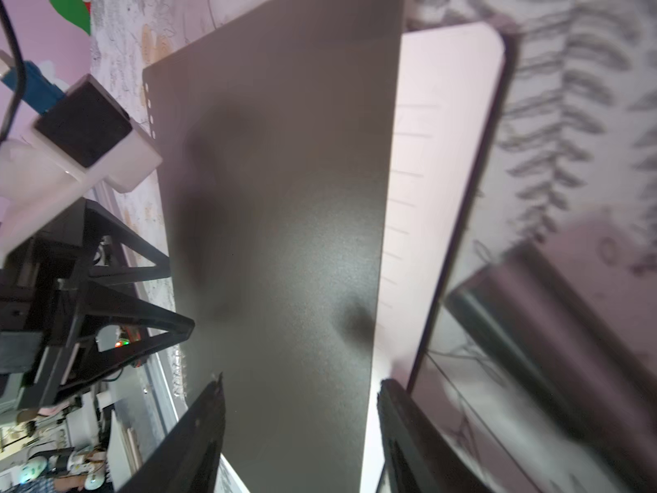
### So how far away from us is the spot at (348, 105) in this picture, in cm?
Approximately 8.5 cm.

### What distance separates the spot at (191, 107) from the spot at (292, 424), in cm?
Just about 16.9 cm.

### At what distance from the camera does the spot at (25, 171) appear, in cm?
Close to 12.1 cm.

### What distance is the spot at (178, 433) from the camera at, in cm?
The camera is 6.8 cm from the spot at (178, 433).

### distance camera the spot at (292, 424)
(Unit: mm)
Maybe 140 mm.

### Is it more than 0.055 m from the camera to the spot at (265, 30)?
yes

